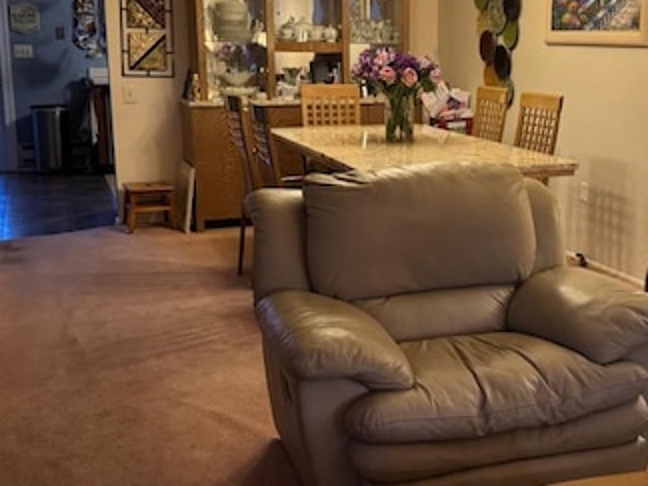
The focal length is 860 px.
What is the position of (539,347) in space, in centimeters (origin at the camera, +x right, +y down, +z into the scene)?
(61, 29, 238)

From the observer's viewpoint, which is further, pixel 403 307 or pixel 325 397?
pixel 403 307

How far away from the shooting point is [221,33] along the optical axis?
6.32 meters

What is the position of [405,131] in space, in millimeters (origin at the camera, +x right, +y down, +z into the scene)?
(440, -606, 4579)

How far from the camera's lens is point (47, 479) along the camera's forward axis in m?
2.86

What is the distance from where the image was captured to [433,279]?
8.74 feet

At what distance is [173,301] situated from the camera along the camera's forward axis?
4643 millimetres

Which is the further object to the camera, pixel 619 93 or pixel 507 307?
pixel 619 93

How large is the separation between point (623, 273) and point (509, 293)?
2.31m

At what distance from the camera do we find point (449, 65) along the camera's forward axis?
668 centimetres

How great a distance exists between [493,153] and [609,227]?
1.07 meters

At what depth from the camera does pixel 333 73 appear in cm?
660

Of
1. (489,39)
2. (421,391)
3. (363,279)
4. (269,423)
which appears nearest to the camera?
(421,391)

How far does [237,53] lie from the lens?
6.39m

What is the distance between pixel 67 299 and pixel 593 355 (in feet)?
10.5

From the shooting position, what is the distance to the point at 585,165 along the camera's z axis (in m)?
4.96

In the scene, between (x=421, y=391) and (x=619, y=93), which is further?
(x=619, y=93)

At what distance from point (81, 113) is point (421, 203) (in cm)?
714

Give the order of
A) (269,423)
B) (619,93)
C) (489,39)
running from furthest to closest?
(489,39), (619,93), (269,423)

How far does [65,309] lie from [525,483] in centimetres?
299

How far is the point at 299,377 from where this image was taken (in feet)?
7.11

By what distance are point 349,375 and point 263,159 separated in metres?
2.78

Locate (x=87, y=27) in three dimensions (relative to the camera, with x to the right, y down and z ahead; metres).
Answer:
(-2.45, -2.26, 9.16)
